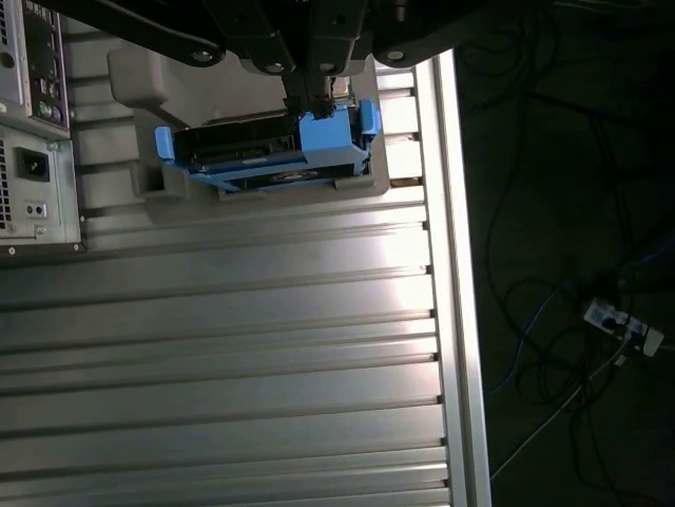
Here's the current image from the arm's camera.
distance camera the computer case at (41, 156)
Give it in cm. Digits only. 34.3
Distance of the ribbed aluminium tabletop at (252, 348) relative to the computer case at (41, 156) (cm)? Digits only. 24.0
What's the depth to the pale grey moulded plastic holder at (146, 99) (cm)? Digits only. 23.2
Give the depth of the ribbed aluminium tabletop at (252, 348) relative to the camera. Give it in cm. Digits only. 37.9
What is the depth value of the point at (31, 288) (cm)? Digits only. 38.1
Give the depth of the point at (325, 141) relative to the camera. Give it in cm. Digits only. 21.4
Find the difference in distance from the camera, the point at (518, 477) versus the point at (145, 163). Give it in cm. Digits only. 83.5
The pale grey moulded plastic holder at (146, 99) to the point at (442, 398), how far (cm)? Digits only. 33.2
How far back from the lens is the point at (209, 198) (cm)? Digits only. 36.8
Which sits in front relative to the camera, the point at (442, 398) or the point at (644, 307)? point at (442, 398)
